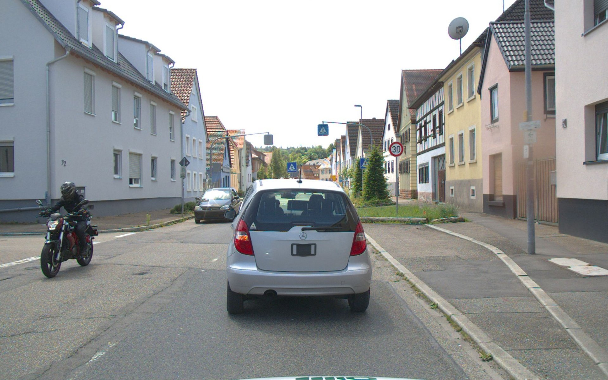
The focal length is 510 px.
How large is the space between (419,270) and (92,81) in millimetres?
18615

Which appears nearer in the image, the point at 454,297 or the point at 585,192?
the point at 454,297

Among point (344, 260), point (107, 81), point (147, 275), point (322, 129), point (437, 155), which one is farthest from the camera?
point (322, 129)

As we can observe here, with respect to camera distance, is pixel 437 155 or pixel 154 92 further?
pixel 437 155

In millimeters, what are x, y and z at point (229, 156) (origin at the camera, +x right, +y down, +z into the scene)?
(-8571, -3077, 55008)

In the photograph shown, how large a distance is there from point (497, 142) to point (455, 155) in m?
7.69

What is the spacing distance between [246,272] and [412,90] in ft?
139

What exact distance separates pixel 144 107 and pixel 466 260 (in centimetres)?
2289

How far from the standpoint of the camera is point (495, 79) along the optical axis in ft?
66.1

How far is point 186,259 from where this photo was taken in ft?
34.8

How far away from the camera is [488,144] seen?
2138 centimetres

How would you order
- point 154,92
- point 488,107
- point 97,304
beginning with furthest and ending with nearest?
point 154,92 → point 488,107 → point 97,304

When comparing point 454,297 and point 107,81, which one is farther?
point 107,81

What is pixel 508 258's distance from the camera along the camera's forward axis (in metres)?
9.73

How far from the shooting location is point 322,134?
130ft

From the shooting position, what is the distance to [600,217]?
441 inches

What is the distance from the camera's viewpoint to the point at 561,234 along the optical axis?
1267cm

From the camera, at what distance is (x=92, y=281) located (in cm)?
805

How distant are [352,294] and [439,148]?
2722cm

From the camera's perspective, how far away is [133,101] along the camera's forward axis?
26876mm

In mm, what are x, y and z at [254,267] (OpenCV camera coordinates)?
(-607, 853, 5714)

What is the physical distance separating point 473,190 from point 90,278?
65.9 feet

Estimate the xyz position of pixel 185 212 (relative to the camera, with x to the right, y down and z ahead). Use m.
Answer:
(-6.67, 1.31, 27.62)
